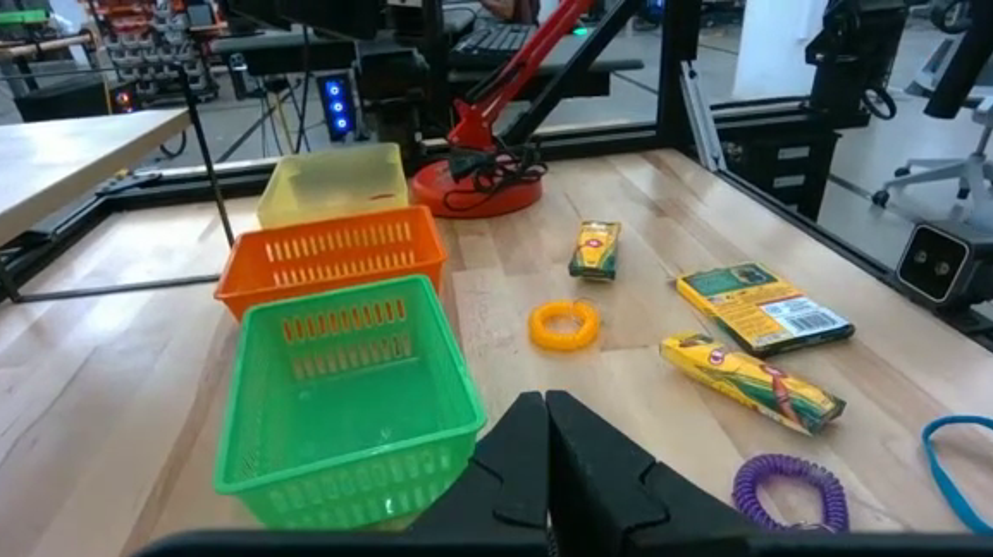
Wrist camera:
Hey, how would you shift the green tray at <355, 422> so it ends up where the yellow crayon box at <752, 380> is? Use the camera's left/right, up/down and forward/back. Give it in meters.
Right by 0.221m, up by 0.027m, back by 0.028m.
Would you say the yellow crayon box at <752, 380> is narrower than 0.04m? (yes/no)
Yes.
Down or up: in the picture, where is the yellow crayon box at <752, 380> compared with the orange tray at <296, 260>?
Down.
In the camera view, which way is the yellow crayon box at <752, 380> from the orange tray at <296, 260>: left or right?
Right.
So to get the yellow crayon box at <752, 380> to the orange tray at <296, 260>, are we moving it closer to the camera or farther from the camera?
Farther.
